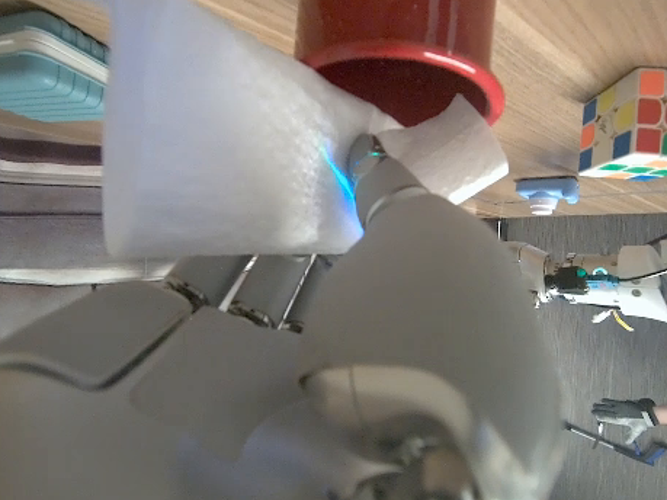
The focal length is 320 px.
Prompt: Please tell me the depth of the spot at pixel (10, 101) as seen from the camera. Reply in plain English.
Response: Maybe 27.4 cm.

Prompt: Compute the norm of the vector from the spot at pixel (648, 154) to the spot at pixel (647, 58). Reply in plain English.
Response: I get 5.6 cm.

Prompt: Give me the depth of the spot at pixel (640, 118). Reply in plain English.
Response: Roughly 20.2 cm.

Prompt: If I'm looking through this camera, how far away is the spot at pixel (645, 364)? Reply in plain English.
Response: It's 151.4 cm away.

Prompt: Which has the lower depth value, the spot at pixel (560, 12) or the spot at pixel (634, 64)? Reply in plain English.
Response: It's the spot at pixel (560, 12).

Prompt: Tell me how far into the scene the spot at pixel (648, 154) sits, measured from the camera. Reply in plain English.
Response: About 20.2 cm from the camera.

